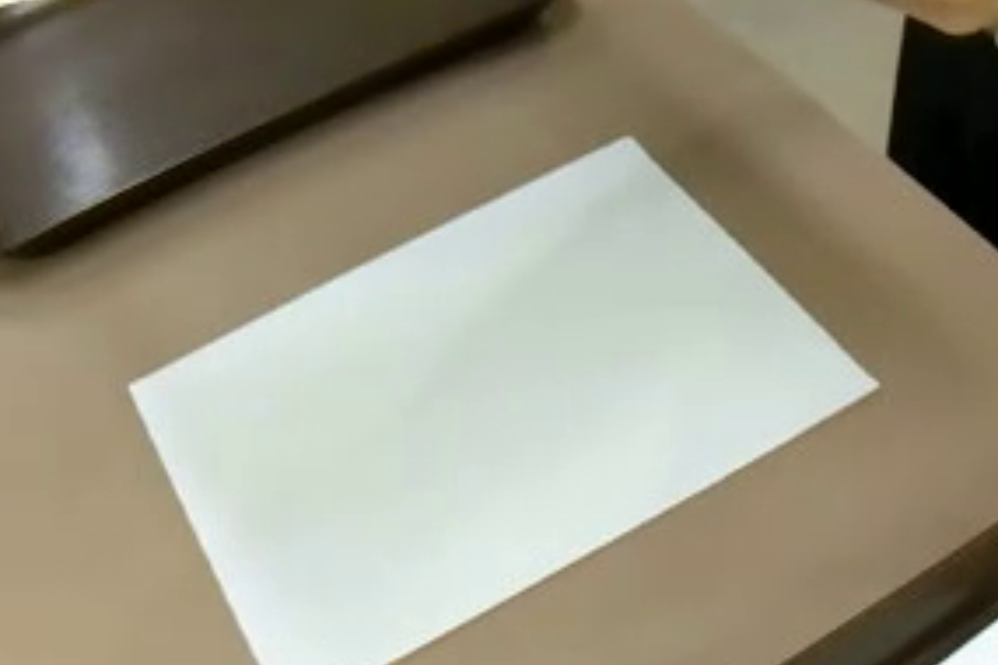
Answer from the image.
true length of the paper sheet @ 565,362 ... 29.1 centimetres
viewer distance to the paper sheet @ 565,362 ... 58.2 centimetres
